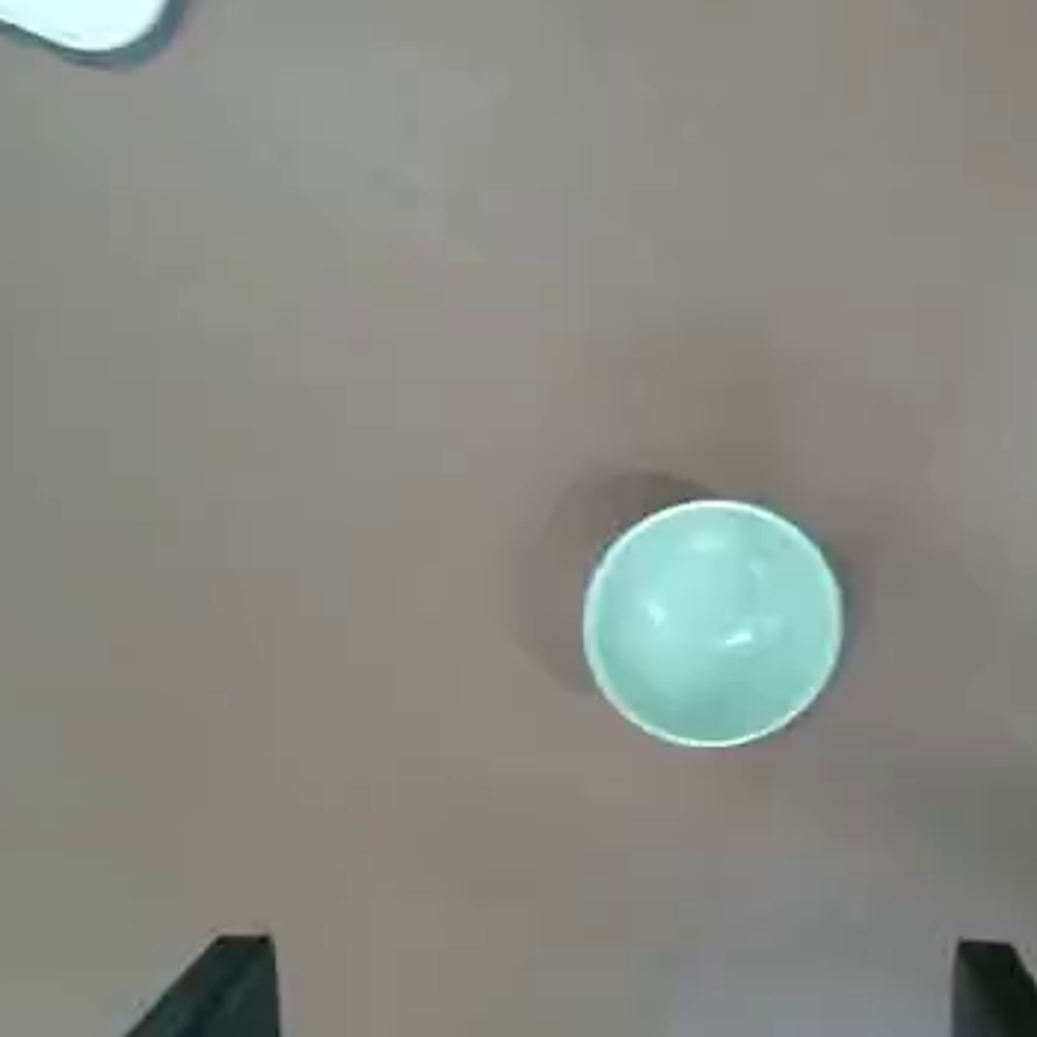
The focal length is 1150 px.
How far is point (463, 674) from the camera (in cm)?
59.9
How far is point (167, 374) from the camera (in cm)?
55.9
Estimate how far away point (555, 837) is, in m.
0.621
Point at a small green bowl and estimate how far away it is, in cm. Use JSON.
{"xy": [712, 626], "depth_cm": 58.7}
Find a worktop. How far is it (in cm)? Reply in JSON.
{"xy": [321, 303], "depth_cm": 55.5}
